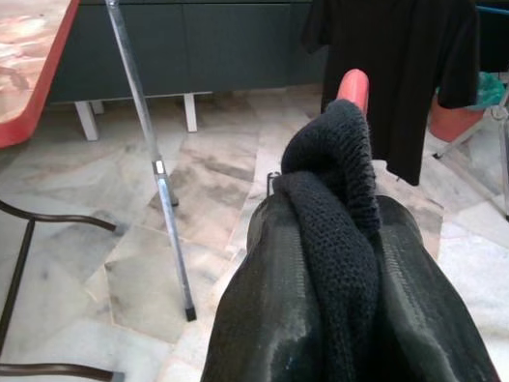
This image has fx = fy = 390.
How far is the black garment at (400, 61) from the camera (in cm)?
98.6
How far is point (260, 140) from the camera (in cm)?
161.3
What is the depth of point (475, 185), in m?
1.458
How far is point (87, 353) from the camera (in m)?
0.859
